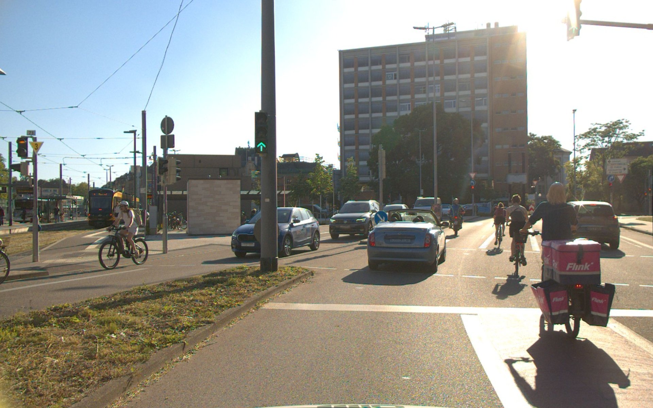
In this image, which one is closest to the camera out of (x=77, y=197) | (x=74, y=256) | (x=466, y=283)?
(x=466, y=283)

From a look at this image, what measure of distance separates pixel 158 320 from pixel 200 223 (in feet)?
74.9

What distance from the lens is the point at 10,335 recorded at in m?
5.63

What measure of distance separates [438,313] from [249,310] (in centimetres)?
271

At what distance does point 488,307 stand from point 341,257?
7.86 meters

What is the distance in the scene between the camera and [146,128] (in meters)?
33.7

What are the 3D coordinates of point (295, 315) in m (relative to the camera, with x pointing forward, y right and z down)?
(7.59, -0.51, 1.51)

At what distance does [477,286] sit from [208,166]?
192 ft

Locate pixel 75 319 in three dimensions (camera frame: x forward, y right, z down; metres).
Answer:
(6.33, -2.96, 1.31)

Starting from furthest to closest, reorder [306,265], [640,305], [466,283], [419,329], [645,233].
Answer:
[645,233] → [306,265] → [466,283] → [640,305] → [419,329]

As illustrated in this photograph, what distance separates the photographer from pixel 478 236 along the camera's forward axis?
84.0 feet

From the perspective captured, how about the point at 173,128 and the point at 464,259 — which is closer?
the point at 464,259

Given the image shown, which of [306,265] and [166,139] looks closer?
[306,265]

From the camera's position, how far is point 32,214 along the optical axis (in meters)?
66.2

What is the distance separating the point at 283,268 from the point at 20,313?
5.51m

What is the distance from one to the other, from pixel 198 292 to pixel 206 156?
59497 millimetres

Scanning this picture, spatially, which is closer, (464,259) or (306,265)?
(306,265)

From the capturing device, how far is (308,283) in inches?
415

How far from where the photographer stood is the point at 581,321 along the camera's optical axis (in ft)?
20.9

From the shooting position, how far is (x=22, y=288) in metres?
10.7

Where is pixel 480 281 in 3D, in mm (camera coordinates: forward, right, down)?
(11232, 3040, 1575)

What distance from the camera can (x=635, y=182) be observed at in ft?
260

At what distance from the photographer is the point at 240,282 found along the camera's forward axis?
953 centimetres
